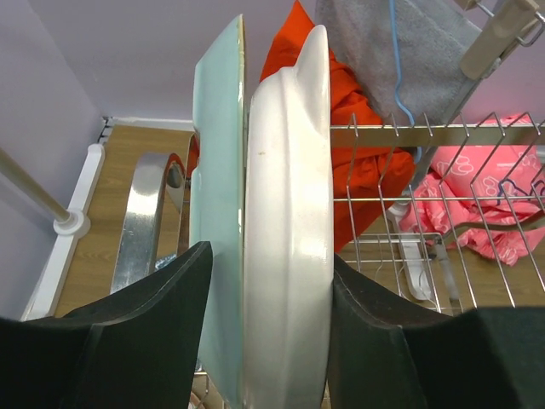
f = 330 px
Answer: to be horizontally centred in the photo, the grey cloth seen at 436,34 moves left.
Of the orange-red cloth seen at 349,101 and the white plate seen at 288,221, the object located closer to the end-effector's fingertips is the white plate.
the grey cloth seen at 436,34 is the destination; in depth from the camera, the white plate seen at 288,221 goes farther
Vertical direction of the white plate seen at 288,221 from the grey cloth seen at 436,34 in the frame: down
